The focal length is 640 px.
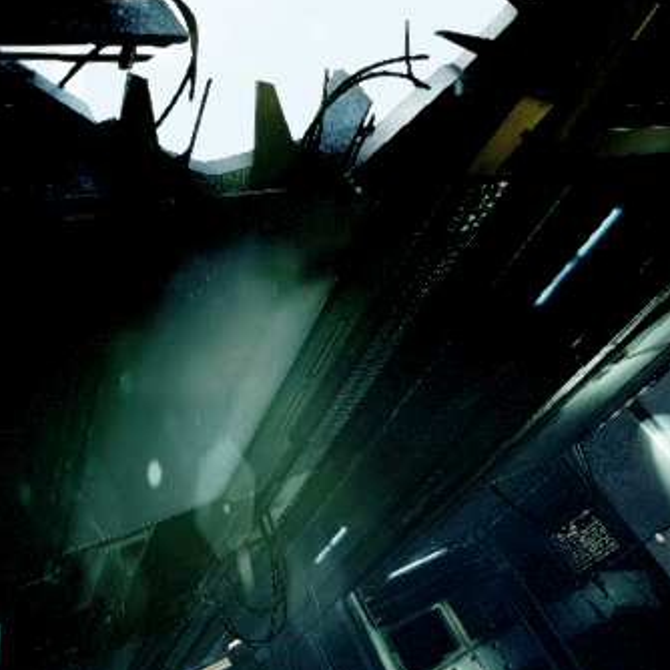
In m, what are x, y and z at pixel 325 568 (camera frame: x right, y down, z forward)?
(-0.32, 4.13, 12.97)

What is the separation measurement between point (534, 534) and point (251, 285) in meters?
12.3

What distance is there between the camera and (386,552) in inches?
475

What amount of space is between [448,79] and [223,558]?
584 cm

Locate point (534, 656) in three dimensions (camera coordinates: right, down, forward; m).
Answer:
(3.57, 5.85, 14.28)

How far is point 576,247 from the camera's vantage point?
6.56 metres

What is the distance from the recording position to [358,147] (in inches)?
123

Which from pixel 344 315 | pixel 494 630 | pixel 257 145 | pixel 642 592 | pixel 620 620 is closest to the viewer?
pixel 257 145

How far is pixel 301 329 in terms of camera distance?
4082 millimetres

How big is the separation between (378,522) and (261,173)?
920cm

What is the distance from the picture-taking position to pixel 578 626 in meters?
13.9

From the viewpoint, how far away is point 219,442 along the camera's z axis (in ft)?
15.9

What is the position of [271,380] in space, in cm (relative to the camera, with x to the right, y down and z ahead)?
(-46, 27, 444)

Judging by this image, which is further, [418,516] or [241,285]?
[418,516]

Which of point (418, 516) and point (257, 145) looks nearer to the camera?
point (257, 145)

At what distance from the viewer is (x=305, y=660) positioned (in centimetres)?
1536

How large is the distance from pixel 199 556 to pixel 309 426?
2.25 metres

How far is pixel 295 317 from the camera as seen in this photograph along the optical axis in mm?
3919

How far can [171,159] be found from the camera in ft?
8.36

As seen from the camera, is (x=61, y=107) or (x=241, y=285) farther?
(x=241, y=285)

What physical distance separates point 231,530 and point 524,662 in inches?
381

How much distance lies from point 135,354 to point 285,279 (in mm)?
899

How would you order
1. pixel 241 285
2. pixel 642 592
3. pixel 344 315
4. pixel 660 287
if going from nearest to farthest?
pixel 241 285 → pixel 344 315 → pixel 660 287 → pixel 642 592
